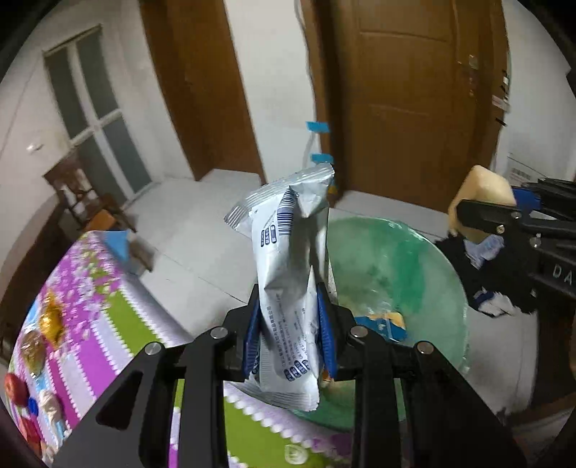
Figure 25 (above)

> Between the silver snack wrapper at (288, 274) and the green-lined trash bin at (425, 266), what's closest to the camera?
The silver snack wrapper.
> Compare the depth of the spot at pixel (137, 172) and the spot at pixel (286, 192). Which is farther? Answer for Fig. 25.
The spot at pixel (137, 172).
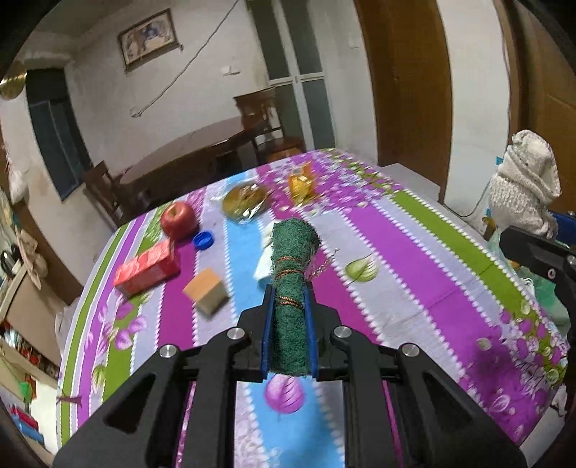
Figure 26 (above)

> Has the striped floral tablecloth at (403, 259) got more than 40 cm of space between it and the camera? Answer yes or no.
No.
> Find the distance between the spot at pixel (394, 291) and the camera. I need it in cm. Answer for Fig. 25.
Approximately 32.1 cm.
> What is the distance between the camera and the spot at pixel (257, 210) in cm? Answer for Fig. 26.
Approximately 41.9 cm.
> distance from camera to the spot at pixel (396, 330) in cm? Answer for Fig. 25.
Approximately 29.9 cm.
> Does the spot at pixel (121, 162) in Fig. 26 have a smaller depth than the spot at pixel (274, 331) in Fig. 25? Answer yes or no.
No.
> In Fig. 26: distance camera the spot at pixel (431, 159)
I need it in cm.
Approximately 163.2 cm.
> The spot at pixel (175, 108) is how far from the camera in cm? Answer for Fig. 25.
Approximately 151.9 cm.
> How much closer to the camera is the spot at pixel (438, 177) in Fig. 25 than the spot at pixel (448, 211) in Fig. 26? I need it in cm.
25.7 cm.
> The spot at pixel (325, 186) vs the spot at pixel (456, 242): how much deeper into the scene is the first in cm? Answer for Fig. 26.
Approximately 20.1 cm.
